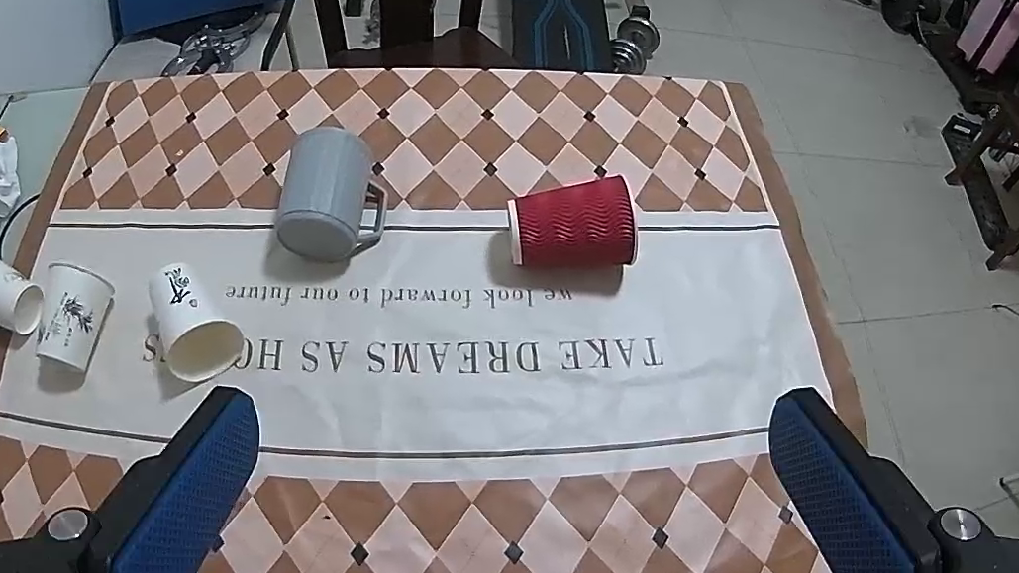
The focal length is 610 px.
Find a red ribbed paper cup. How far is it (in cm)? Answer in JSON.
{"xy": [574, 222], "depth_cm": 55.7}
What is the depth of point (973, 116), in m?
2.14
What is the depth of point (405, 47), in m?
1.30
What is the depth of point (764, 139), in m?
0.76
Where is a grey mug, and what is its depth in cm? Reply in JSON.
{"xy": [327, 207], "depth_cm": 53.2}
